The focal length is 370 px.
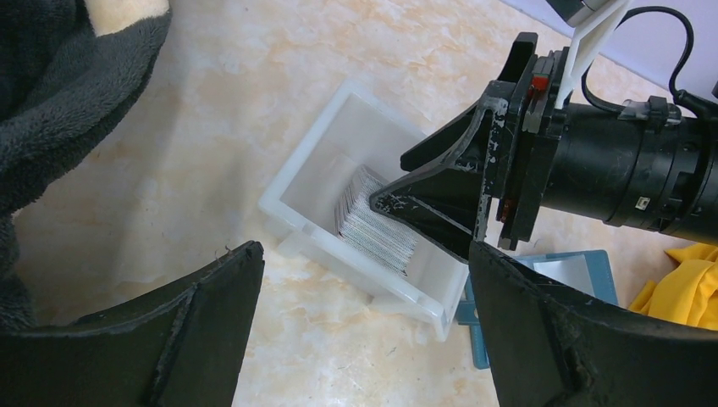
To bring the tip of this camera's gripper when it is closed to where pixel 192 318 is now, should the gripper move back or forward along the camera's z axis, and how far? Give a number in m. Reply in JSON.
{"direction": "back", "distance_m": 0.059}

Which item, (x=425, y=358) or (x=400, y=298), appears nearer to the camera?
(x=400, y=298)

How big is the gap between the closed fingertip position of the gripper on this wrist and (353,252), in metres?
0.089

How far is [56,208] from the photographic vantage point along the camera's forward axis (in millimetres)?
244

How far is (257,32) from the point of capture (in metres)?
0.344

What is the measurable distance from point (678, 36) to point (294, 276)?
67.5 cm

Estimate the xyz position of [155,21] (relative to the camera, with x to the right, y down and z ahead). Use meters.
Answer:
(-0.113, -0.098, 0.195)

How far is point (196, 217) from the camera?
0.908ft

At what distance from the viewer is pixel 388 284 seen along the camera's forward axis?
239 mm

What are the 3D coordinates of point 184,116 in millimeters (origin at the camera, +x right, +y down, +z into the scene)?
(-147, -70, 295)

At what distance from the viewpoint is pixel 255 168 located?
0.306 m

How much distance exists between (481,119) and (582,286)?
0.281 metres

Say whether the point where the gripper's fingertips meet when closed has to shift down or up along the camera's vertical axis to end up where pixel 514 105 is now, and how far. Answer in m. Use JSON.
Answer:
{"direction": "up", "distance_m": 0.060}

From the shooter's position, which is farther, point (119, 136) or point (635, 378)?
point (119, 136)

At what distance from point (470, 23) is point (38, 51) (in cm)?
45.1

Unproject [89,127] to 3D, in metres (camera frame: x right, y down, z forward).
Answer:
(-0.104, -0.029, 0.136)

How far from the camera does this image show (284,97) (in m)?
0.335

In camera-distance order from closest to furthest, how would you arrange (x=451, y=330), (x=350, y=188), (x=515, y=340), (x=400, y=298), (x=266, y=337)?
1. (x=515, y=340)
2. (x=400, y=298)
3. (x=266, y=337)
4. (x=350, y=188)
5. (x=451, y=330)

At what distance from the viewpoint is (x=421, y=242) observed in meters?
0.346

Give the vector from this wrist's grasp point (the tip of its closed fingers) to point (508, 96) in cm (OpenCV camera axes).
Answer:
(6.0, -6.4, 0.4)

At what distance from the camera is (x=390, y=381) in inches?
11.73

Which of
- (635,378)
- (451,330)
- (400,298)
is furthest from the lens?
(451,330)

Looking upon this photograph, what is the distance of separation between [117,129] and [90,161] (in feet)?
0.101

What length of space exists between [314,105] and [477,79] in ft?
0.719

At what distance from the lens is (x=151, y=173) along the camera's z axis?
27.3cm

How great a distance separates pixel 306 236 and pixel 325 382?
0.419ft
